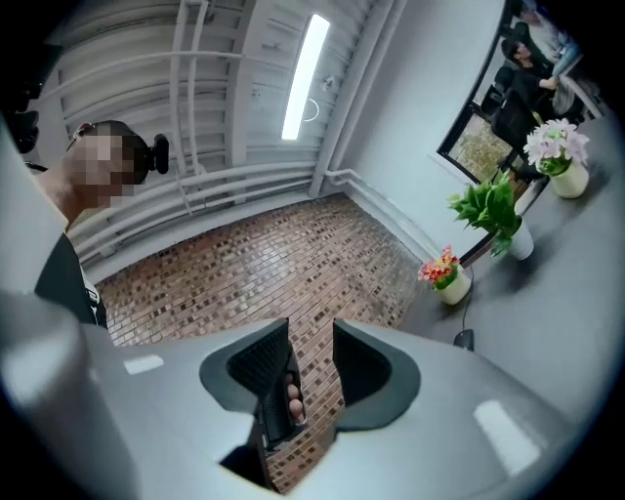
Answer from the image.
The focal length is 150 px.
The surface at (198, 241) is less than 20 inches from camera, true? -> no
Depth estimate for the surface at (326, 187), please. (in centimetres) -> About 232.0 centimetres.
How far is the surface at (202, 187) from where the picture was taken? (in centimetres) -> Maybe 131.5 centimetres.
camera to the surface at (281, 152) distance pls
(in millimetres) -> Estimated at 1932 millimetres.
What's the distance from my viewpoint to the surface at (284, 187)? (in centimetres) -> Roughly 192.4 centimetres.
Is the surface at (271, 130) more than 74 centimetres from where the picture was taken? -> yes
